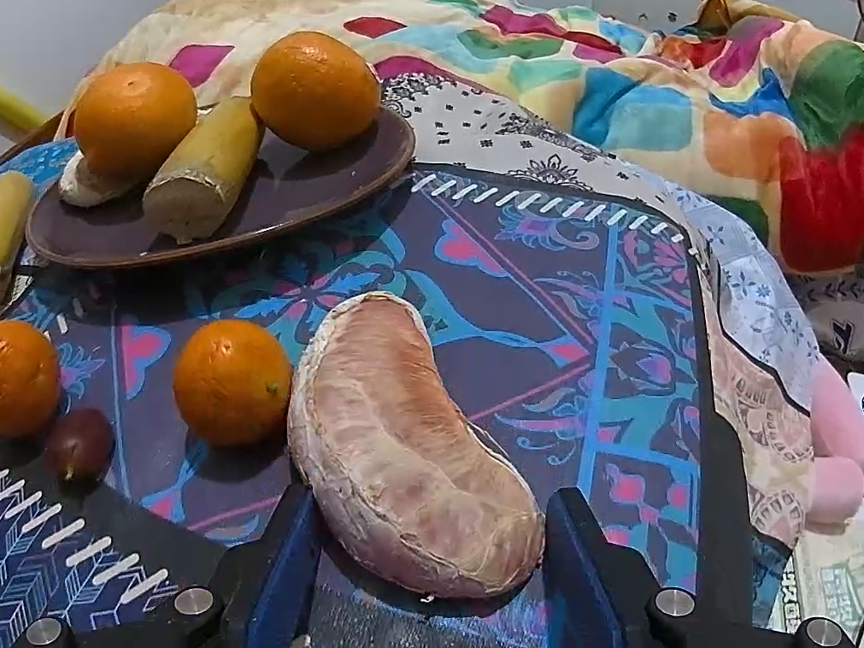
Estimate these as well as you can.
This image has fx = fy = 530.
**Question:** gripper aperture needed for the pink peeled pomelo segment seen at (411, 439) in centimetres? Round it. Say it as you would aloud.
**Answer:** Four centimetres.

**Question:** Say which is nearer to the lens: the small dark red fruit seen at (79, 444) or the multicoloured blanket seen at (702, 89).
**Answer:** The small dark red fruit.

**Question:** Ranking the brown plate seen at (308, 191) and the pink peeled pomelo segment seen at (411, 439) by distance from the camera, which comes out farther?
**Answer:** The brown plate.

